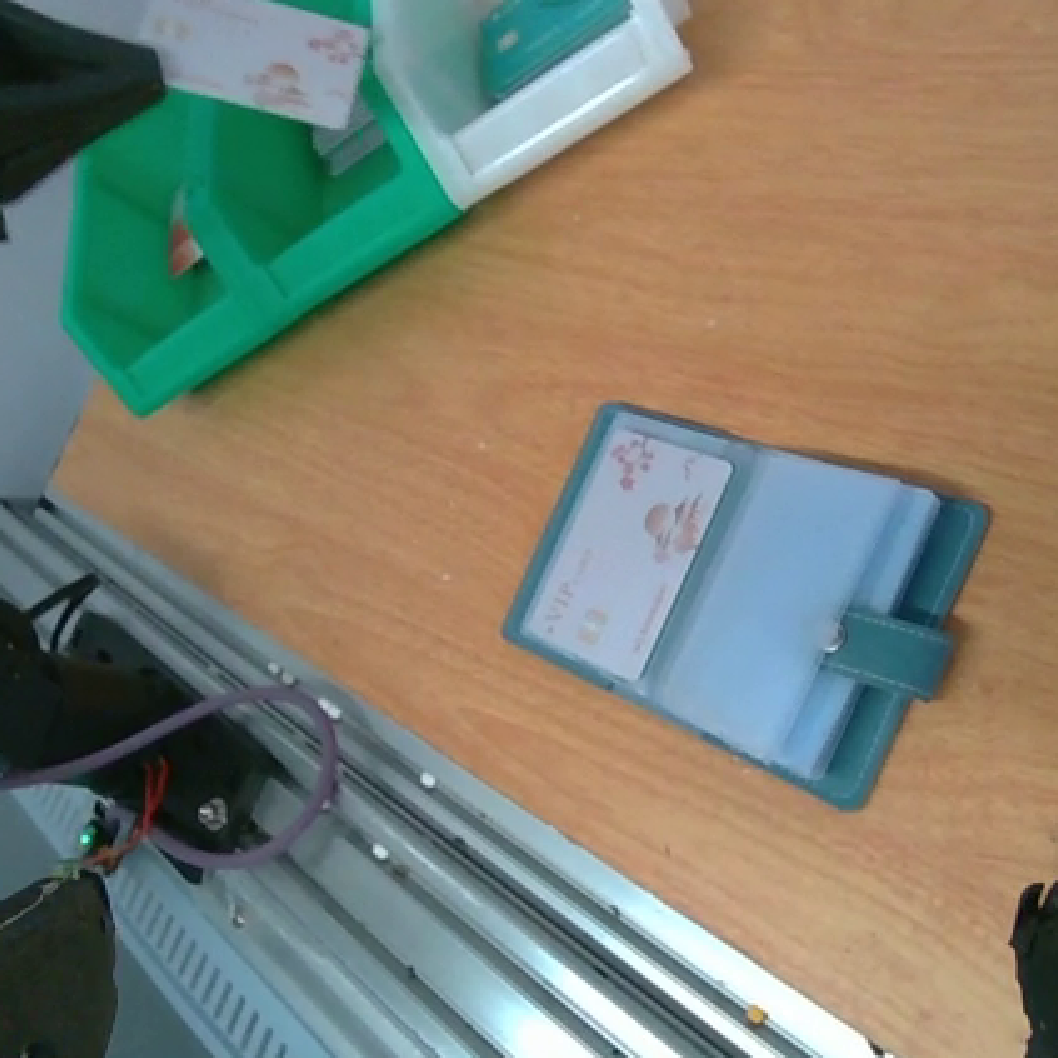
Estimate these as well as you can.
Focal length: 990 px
Q: wondering how long the tab clasp seen at (889, 651) is
A: 4.8cm
B: 3.3cm
C: 2.2cm
A: B
Q: Report the depth value at the tab clasp seen at (889, 651).
A: 8.6cm
B: 15.7cm
C: 52.8cm
D: 28.8cm
A: D
Q: What's the grasp width for the tab clasp seen at (889, 651)?
A: 2.1cm
Q: In this picture, how far from the camera is the card holder seen at (789, 629)?
A: 14.2cm
B: 30.7cm
A: B
